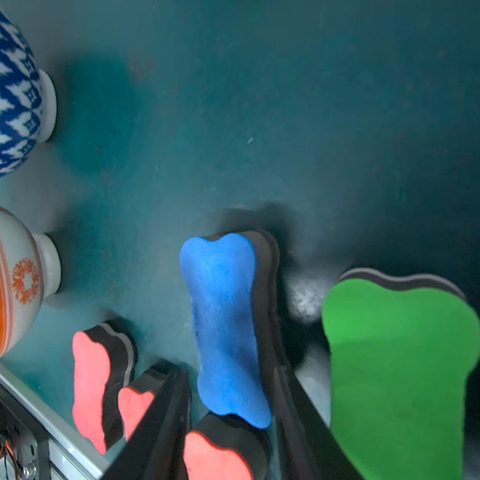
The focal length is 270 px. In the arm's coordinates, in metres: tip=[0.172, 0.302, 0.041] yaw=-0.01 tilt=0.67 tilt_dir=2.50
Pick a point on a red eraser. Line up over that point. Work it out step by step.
Red eraser: at (104, 352)
Spot straight below the gripper: (249, 373)
Gap right in the image ~ -0.096 m
Gap up in the image ~ -0.020 m (measured parallel to the ground, though from here the point appears above the landing spot)
Image right, in the arm's axes = (cos(yaw), sin(yaw)) = (cos(-0.01), sin(-0.01)) = (1.000, -0.010)
Image up, in the arm's axes = (-sin(yaw), cos(yaw)) = (0.010, 1.000)
Move = gap right * image right + gap up * image up = -0.096 * (1.000, -0.010) + (-0.020) * (0.010, 1.000) = (-0.096, -0.019) m
New position = tip + move = (0.172, 0.302) + (-0.096, -0.019) = (0.076, 0.283) m
Length of the move = sqrt((-0.096)**2 + (-0.019)**2) = 0.098 m
Lined up before the move (within 0.02 m)? 0.098 >= 0.02, so no
